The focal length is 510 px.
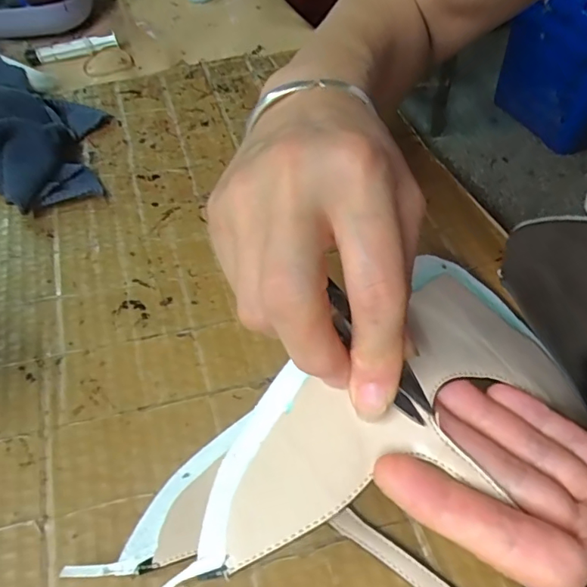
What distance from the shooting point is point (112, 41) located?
1.561 ft

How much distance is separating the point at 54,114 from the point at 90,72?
10.5 centimetres

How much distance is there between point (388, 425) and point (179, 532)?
101 mm

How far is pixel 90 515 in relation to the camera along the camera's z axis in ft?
0.719

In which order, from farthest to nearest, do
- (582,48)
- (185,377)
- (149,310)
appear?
(582,48) → (149,310) → (185,377)

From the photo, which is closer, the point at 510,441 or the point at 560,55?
the point at 510,441

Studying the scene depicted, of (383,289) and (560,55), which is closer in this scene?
(383,289)

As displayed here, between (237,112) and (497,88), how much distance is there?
1751 mm

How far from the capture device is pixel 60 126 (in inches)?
14.79

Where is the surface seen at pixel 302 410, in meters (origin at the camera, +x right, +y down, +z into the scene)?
(0.003, 0.041, 0.180)

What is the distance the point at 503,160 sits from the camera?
1.700 meters

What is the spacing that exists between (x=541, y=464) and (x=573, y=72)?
5.909 feet

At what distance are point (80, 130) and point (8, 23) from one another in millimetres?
185

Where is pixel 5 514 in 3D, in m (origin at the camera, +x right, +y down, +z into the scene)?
(-0.123, 0.094, 0.218)

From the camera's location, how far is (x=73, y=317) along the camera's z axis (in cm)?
28.4

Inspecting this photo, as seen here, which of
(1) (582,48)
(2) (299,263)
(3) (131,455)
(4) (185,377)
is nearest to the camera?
(2) (299,263)

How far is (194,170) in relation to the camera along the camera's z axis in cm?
36.3

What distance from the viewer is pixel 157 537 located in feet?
0.681

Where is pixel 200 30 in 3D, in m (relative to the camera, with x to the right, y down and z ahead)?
(-0.094, -0.266, 0.514)

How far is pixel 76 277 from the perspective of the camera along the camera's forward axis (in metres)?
0.300

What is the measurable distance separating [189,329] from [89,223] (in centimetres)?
11.0

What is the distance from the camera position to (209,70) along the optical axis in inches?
17.49
